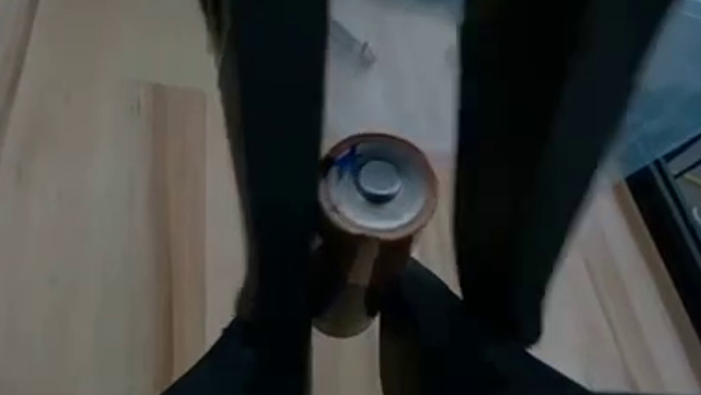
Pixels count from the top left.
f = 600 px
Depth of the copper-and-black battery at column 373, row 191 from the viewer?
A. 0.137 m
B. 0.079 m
B. 0.079 m

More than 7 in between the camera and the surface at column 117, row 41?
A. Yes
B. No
A. Yes

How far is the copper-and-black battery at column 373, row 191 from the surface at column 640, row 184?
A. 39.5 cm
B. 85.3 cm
A. 39.5 cm

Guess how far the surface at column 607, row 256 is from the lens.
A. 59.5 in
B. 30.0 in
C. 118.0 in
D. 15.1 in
D. 15.1 in

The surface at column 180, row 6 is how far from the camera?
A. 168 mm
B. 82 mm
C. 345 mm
C. 345 mm

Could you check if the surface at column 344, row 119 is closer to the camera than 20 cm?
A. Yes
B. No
B. No

